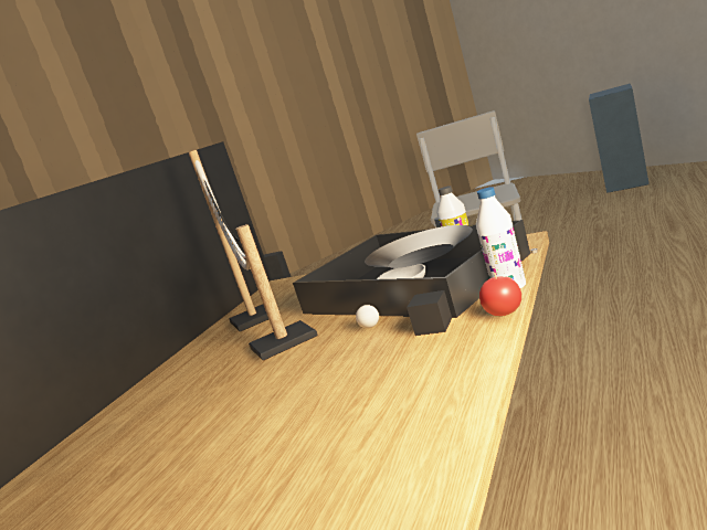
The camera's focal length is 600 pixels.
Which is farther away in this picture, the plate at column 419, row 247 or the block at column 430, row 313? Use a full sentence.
Of the plate at column 419, row 247 and the block at column 430, row 313, the one sitting further away is the plate.

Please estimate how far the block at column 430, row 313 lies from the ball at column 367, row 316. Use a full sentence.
The direct distance between the block at column 430, row 313 and the ball at column 367, row 316 works out to 14.3 cm.

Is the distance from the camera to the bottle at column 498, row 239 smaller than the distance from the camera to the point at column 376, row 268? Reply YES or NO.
YES

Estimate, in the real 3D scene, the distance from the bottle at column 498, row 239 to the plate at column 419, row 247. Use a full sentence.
The distance separating the bottle at column 498, row 239 and the plate at column 419, row 247 is roughly 16.3 cm.

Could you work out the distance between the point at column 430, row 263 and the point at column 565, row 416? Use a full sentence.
The 3D distance between the point at column 430, row 263 and the point at column 565, row 416 comes to 84.0 cm.

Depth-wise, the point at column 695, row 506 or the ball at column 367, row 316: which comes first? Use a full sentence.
Comparing the point at column 695, row 506 and the ball at column 367, row 316, the smaller distance from the camera belongs to the ball at column 367, row 316.

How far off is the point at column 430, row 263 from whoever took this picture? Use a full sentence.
Relative to the camera, the point at column 430, row 263 sits at a depth of 137.4 cm.

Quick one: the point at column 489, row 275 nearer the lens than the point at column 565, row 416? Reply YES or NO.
YES

